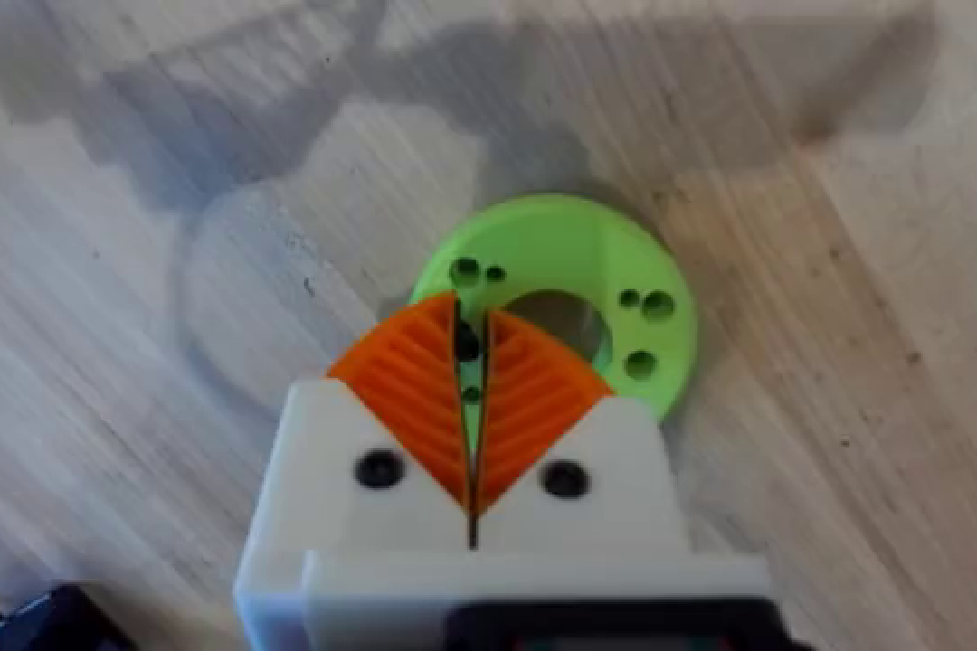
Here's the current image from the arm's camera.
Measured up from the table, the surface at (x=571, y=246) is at 3 centimeters.
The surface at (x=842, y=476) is 0 centimeters above the table.
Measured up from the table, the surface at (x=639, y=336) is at 3 centimeters.
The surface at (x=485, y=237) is 3 centimeters above the table.
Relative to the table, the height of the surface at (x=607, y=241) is 3 centimeters.
